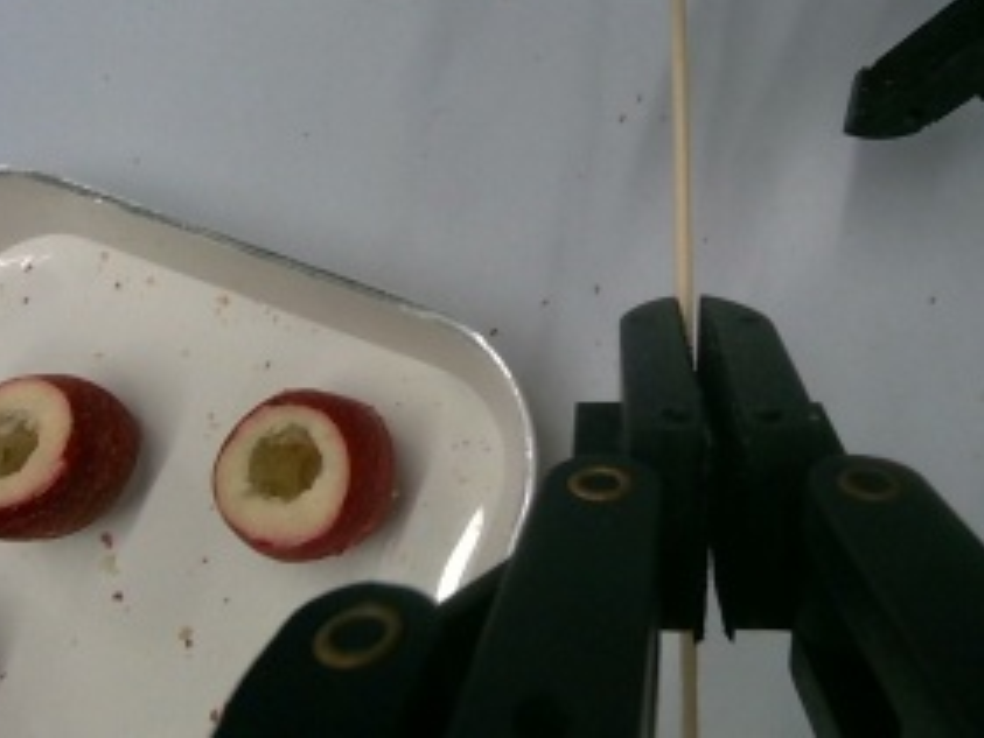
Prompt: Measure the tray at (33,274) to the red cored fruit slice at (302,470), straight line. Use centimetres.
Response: roughly 8.9 cm

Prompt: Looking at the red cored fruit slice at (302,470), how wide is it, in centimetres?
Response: roughly 3.0 cm

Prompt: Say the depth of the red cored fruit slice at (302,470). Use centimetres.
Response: roughly 13.6 cm

